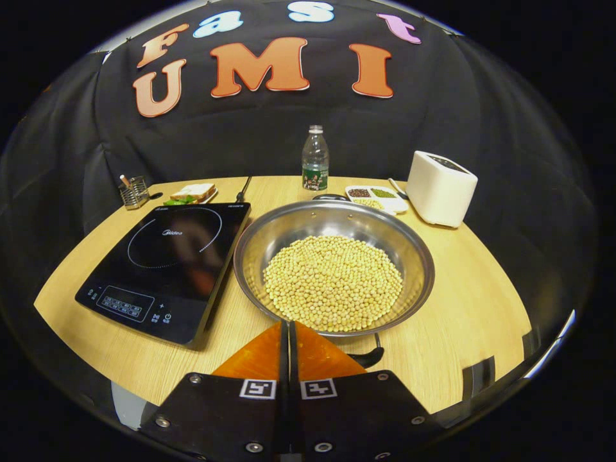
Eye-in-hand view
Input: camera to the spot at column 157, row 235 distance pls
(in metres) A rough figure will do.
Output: about 0.27 metres
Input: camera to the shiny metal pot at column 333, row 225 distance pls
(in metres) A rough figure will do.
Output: about 0.33 metres
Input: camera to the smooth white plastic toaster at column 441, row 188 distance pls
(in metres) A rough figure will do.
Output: about 0.36 metres
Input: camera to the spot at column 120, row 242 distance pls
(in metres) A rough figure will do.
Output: about 0.24 metres
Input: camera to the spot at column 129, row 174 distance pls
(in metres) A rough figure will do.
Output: about 0.64 metres
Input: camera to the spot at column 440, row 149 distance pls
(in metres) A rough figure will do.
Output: about 0.64 metres
